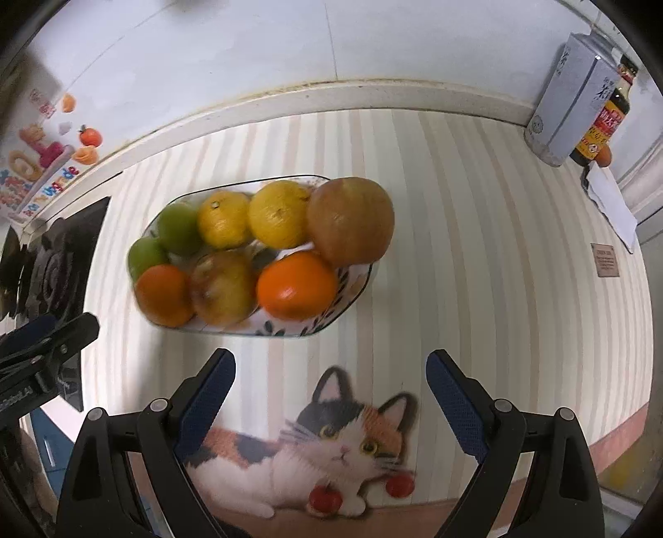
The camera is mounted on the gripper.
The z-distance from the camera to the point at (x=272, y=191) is 0.198 meters.
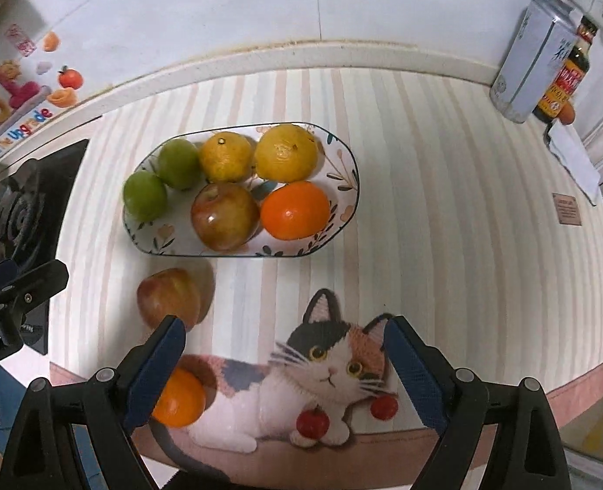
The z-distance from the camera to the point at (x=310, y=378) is 0.240 meters.
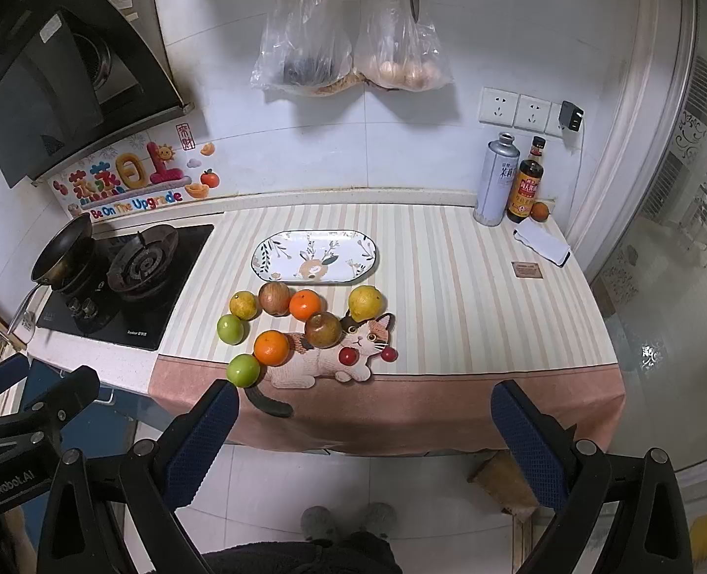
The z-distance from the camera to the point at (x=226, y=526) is 0.893 meters.
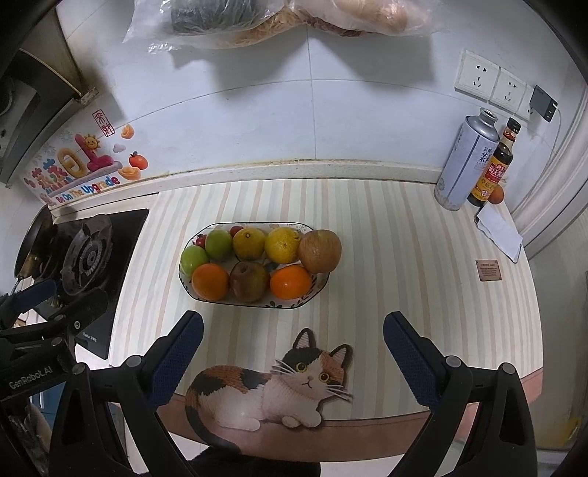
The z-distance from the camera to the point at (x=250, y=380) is 0.315 meters.
